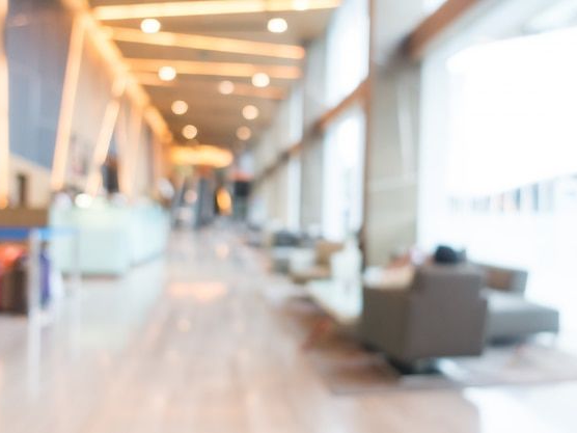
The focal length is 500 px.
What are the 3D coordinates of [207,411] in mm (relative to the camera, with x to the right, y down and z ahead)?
(-413, 991, 2544)

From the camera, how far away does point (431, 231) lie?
5855 mm

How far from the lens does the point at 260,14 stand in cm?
860

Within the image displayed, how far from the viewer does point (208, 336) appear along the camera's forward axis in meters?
4.11

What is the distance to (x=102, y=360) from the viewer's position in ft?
11.1

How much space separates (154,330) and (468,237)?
327cm

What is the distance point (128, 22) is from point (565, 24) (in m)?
7.72

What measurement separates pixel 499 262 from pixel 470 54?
6.97ft

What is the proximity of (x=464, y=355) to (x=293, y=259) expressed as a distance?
3.70m

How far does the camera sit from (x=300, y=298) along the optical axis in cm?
622

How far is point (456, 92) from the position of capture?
5396 mm

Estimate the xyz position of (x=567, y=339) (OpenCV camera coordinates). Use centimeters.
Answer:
(228, 100, 404)

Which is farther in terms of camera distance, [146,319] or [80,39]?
[80,39]

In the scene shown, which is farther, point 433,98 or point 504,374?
point 433,98

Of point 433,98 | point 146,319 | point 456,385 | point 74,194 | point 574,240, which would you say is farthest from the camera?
point 74,194

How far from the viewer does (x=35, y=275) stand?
4.70 meters

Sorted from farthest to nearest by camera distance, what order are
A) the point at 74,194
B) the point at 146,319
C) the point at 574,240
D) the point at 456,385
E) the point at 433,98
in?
the point at 74,194, the point at 433,98, the point at 146,319, the point at 574,240, the point at 456,385

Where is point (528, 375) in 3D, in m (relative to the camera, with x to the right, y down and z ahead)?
(1.54, 1.02, 3.18)

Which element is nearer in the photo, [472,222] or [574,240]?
[574,240]

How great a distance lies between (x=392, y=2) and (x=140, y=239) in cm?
619

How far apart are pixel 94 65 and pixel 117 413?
32.8 ft

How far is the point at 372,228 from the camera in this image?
5953 millimetres

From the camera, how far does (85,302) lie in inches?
220
